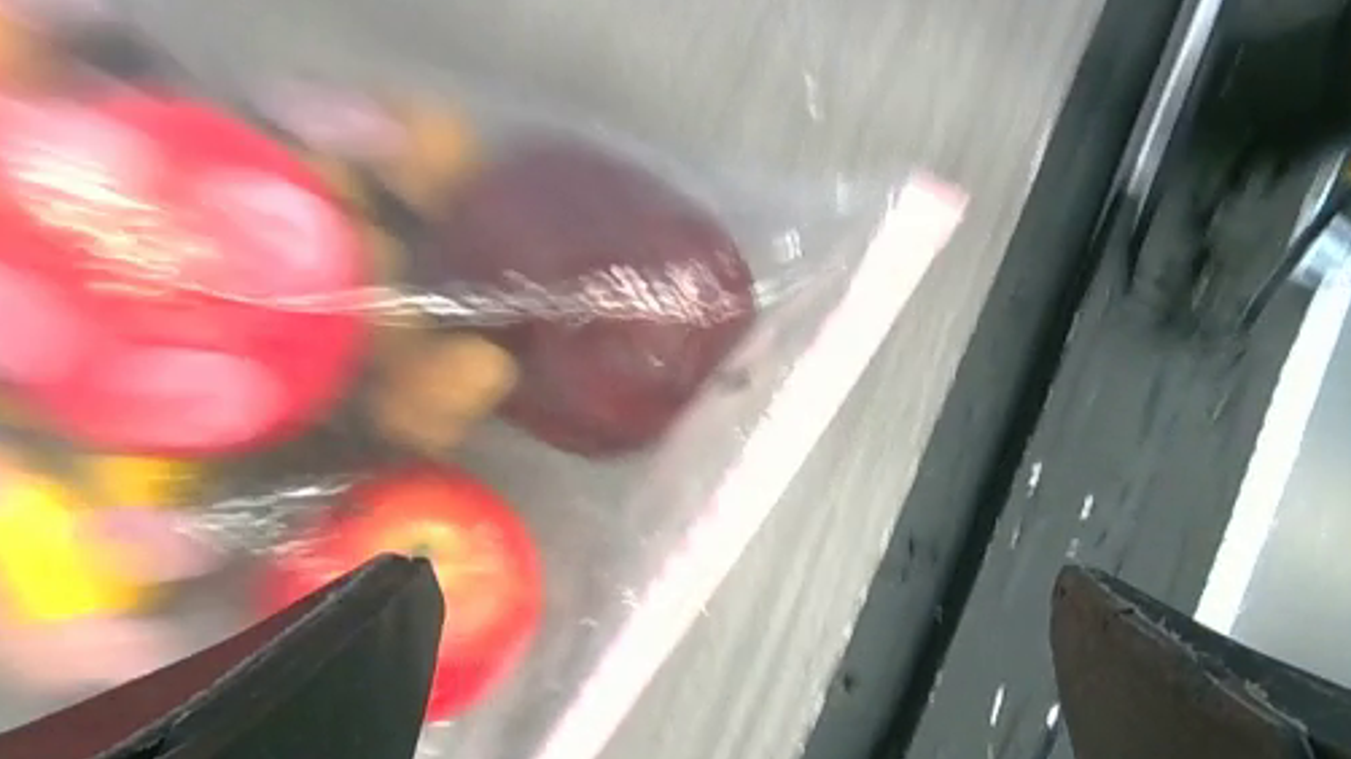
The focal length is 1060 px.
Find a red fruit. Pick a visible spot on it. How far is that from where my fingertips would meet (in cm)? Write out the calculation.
Where the fingertips would meet: at (740, 577), depth ≈ 14.9 cm
Red fruit: at (149, 267), depth ≈ 21.2 cm
Ahead = object depth − fingertip depth = 21.2 − 14.9 = 6.3 cm
Right of the fingertips ≈ -12.1 cm
Down from the fingertips ≈ -5.4 cm
Distance = √(ahead² + right² + down²) = √(6.3² + (-12.1)² + (-5.4)²) = 14.7 cm
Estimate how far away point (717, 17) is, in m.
0.387
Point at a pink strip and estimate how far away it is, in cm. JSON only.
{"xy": [919, 224], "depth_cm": 29.9}
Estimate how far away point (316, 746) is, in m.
0.108
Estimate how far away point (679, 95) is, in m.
0.383
